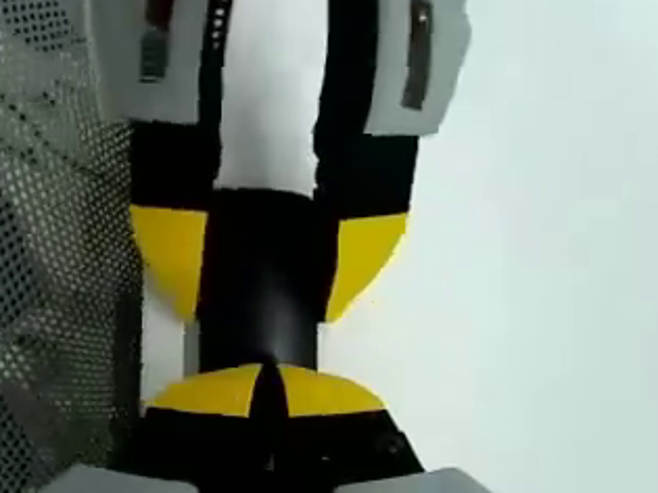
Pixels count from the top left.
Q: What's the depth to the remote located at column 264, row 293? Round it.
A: 14 centimeters.
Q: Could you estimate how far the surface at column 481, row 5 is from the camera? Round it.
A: 24 centimeters.
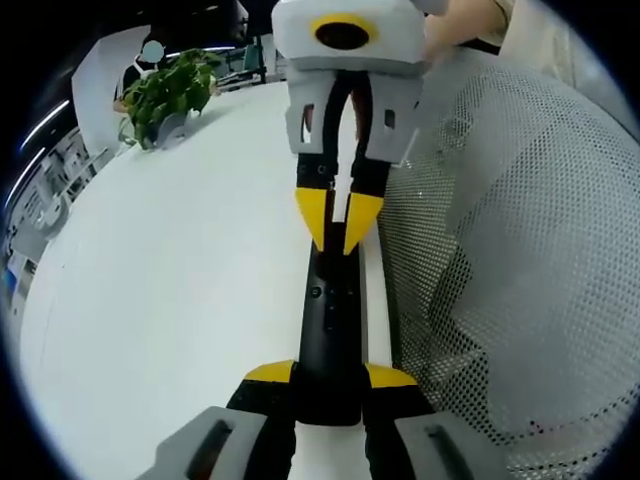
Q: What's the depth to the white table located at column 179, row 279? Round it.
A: 17 centimeters.
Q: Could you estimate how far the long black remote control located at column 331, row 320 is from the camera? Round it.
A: 13 centimeters.
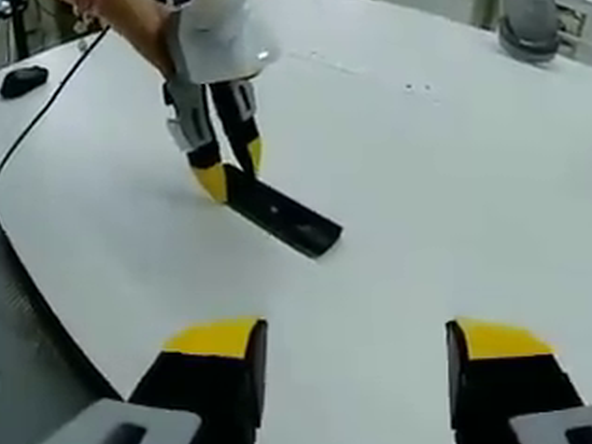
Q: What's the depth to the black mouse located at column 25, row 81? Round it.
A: 55 centimeters.
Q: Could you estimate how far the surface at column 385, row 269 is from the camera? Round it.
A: 34 centimeters.
